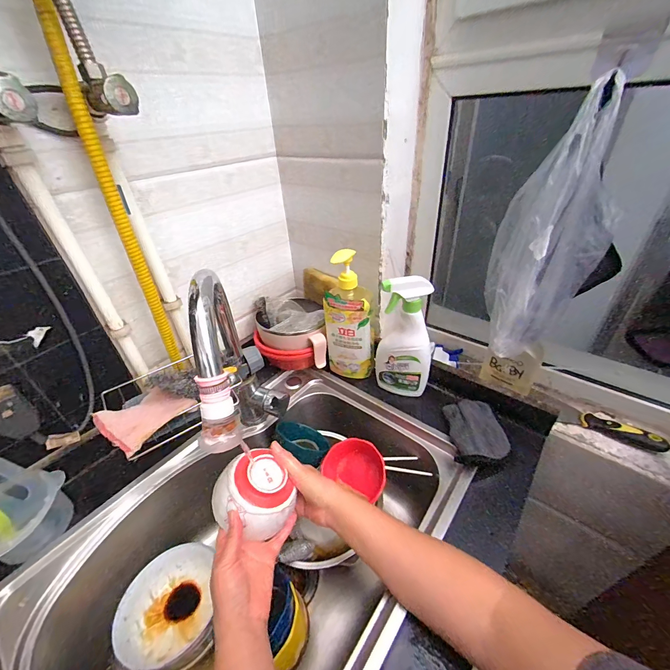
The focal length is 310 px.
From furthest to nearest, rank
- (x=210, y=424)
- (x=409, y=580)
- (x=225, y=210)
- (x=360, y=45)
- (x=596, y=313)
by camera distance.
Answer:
(x=596, y=313) > (x=225, y=210) > (x=360, y=45) > (x=409, y=580) > (x=210, y=424)

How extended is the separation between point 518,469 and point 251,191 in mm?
684

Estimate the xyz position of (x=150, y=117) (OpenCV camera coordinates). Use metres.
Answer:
(-0.268, -0.316, 0.455)

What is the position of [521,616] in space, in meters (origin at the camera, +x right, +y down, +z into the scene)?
(0.171, 0.257, 0.287)

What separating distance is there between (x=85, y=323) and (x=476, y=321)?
801mm

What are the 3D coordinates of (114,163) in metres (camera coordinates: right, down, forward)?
(-0.295, -0.229, 0.419)

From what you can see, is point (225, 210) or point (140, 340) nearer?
point (140, 340)

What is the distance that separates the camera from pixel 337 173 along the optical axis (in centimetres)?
57.9

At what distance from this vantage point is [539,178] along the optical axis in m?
0.425

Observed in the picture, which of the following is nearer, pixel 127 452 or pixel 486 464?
pixel 127 452

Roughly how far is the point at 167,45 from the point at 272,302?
1.415 feet

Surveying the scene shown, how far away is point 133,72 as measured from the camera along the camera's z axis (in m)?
0.427

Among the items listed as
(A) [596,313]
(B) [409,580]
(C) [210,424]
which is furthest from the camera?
(A) [596,313]

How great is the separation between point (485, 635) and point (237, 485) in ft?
0.979

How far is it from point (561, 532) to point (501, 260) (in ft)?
1.855

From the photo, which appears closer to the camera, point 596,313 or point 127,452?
point 127,452

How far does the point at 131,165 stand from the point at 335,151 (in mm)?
324

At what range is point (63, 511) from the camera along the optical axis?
466 millimetres

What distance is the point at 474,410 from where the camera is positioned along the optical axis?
550 millimetres

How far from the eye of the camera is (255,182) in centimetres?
63.0

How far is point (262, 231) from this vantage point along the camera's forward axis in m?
0.684

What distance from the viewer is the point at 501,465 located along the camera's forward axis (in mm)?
469

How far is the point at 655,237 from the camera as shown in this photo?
0.799 meters
